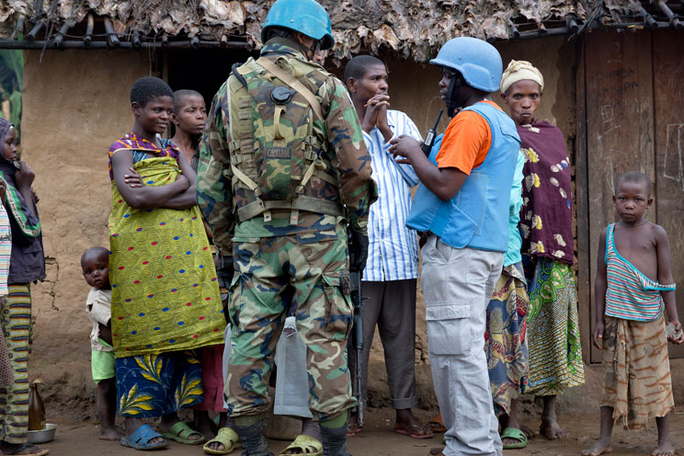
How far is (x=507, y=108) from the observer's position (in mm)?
6006

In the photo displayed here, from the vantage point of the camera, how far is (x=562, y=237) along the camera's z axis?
4766 millimetres

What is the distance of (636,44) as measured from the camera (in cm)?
624

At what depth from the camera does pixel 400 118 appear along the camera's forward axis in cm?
499

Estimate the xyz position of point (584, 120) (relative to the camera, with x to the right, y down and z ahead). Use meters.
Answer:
(1.67, -0.74, 6.15)

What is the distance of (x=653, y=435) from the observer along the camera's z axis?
5.03 metres

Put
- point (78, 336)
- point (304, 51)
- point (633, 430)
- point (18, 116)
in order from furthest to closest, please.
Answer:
point (18, 116) > point (78, 336) > point (633, 430) > point (304, 51)

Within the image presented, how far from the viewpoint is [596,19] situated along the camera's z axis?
5.61m

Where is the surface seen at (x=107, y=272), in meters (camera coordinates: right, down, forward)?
(-1.31, 0.25, 5.01)

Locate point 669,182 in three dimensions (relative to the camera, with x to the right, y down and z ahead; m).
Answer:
(2.30, -0.32, 6.25)

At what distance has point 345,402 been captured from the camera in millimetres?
3754

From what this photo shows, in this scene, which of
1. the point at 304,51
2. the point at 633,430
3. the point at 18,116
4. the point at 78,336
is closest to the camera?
the point at 304,51

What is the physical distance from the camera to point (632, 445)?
4745 millimetres

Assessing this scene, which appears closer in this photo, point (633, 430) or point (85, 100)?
point (633, 430)

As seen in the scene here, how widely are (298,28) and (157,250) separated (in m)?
1.46

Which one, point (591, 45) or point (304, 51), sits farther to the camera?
point (591, 45)

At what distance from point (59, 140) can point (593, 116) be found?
359cm

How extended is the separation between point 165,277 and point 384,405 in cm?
177

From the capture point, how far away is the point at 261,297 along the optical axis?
379cm

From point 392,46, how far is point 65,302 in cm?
262

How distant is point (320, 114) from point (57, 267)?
2670 mm

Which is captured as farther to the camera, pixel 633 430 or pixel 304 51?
pixel 633 430

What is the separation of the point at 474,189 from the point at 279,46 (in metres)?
1.08
